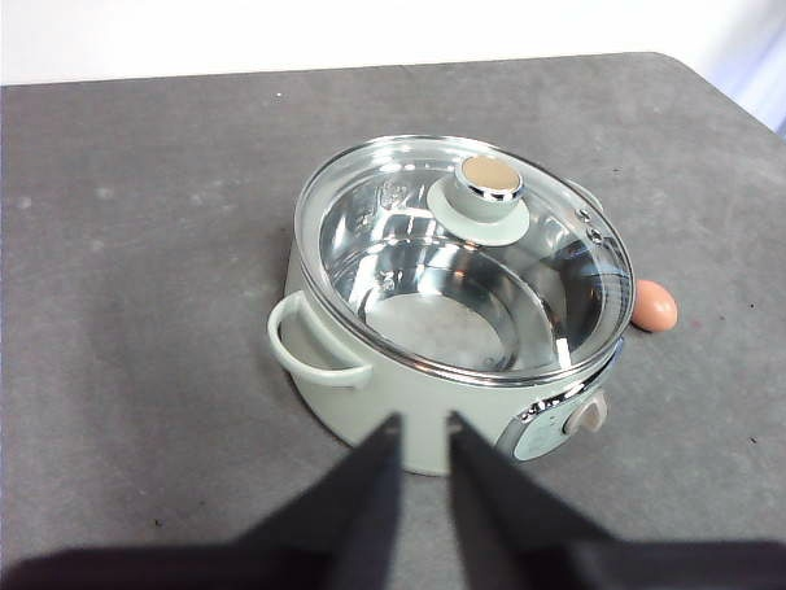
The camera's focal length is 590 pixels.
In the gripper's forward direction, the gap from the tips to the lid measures 15.0 inches.
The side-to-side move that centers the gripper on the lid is 1.5 inches to the right.
